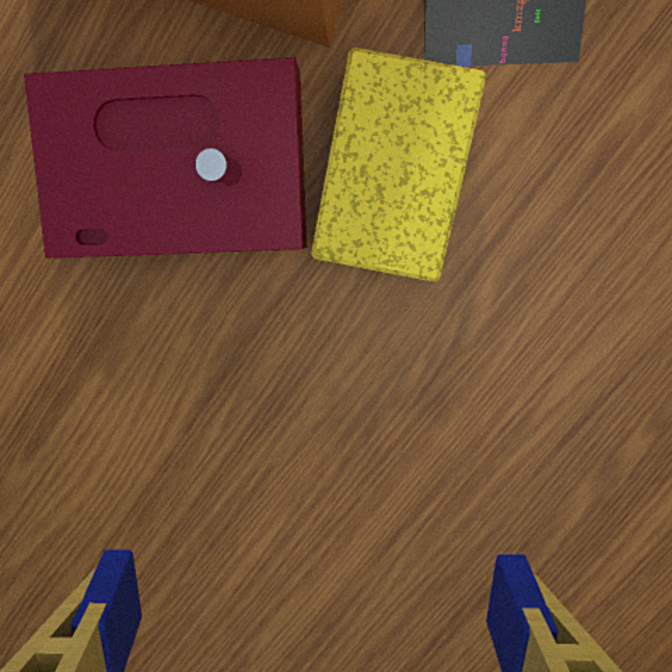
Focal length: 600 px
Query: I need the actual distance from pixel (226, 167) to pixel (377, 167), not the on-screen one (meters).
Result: 0.068m
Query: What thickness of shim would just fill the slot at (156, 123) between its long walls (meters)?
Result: 0.024m
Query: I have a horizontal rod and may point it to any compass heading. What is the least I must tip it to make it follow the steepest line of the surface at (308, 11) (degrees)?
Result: 90°
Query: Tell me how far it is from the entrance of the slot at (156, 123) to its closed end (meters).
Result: 0.004m
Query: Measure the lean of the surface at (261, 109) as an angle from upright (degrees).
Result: 90°
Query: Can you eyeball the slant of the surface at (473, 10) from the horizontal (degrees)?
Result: 11°
